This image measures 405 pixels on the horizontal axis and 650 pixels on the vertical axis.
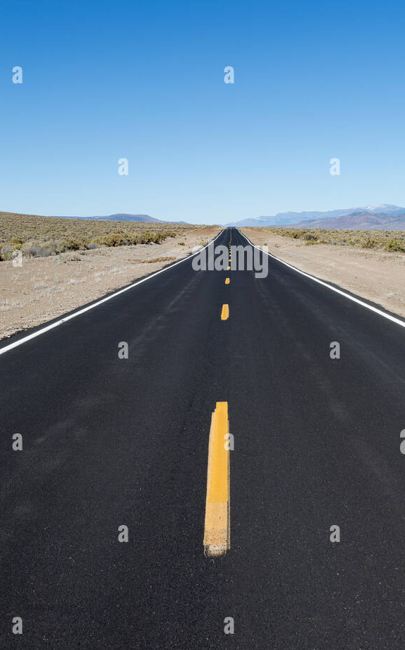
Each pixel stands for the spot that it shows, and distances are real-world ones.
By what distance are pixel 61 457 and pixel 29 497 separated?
25.9 inches

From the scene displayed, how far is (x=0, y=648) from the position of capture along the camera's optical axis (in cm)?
262

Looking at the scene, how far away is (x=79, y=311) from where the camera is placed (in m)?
12.6

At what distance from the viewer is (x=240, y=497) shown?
3.82m

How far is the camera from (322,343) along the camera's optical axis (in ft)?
28.7

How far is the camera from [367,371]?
6.98 meters

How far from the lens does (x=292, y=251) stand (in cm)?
3933

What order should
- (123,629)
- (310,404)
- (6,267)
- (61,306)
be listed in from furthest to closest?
(6,267)
(61,306)
(310,404)
(123,629)

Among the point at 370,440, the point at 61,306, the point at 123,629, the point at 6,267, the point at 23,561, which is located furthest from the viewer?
the point at 6,267

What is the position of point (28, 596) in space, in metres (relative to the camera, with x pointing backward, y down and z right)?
(-2.94, 1.49, -0.95)

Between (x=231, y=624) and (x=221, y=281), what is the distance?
16.4 meters

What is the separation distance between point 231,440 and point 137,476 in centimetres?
102

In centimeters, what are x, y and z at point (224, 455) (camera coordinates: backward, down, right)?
(-451, 114, 20)

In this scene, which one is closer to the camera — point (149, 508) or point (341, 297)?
point (149, 508)

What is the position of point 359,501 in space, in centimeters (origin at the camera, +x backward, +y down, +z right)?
(-374, 129, 116)

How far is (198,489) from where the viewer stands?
3.94 metres

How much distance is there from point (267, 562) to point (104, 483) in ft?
5.12

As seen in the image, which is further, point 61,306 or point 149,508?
point 61,306

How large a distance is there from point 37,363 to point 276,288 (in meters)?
10.1

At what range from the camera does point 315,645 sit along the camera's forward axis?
8.19 ft

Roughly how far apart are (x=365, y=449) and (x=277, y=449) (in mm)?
798

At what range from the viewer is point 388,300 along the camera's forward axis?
13.7 metres

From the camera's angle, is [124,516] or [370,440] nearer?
[124,516]
